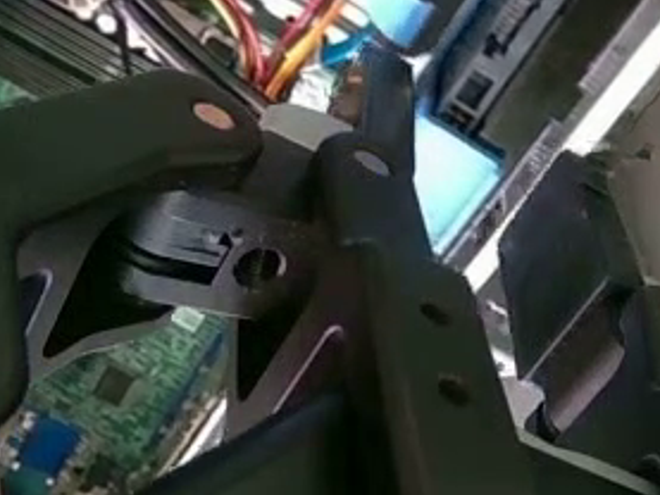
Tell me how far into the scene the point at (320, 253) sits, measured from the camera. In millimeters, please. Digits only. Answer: 105
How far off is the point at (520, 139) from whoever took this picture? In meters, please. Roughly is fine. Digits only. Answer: 0.20
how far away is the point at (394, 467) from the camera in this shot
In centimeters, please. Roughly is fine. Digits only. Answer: 7
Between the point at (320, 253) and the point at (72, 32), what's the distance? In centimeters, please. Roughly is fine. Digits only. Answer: 27
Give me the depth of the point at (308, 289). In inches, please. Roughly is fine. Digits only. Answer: 4
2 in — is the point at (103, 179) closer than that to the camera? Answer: no
